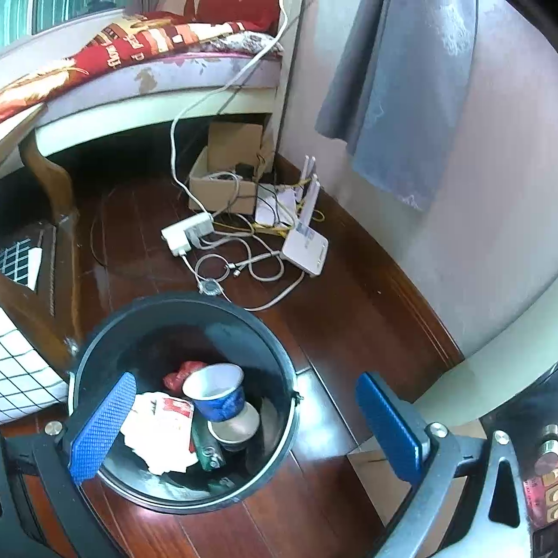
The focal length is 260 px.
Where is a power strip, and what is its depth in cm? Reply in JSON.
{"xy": [186, 234], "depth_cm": 65.7}
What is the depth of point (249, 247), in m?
0.70
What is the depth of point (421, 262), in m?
0.54
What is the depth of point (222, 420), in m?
0.34
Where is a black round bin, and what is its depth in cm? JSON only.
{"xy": [182, 307], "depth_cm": 31.5}
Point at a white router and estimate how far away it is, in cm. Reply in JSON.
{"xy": [304, 249], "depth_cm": 66.6}
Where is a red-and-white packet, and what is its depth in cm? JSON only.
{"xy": [169, 414], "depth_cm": 33.5}
